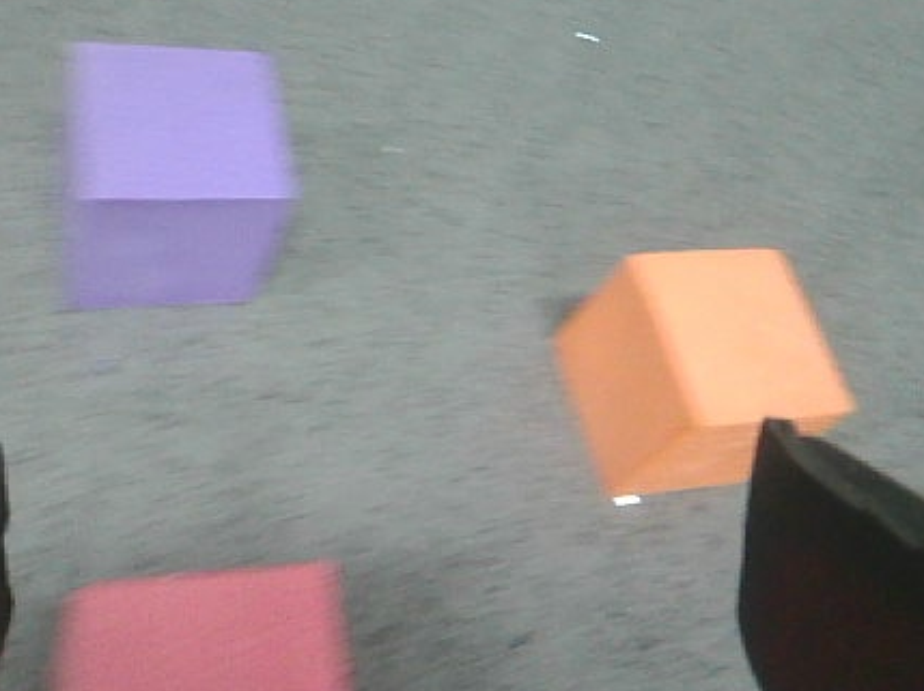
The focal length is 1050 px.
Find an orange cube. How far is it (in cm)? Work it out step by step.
Location: (696, 345)
Edges: (579, 408), (815, 320)
Apparent span = √((815 - 579)² + (408 - 320)²) = 252 px
Actual span ≈ 8.2 cm
Distance = focal length · actual span / apparent span = 1050 · 8.2 / 252 = 34.2 cm
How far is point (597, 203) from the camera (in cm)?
43.8
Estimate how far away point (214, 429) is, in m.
0.33
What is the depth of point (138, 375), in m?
0.33
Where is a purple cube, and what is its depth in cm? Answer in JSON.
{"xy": [184, 192], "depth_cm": 30.5}
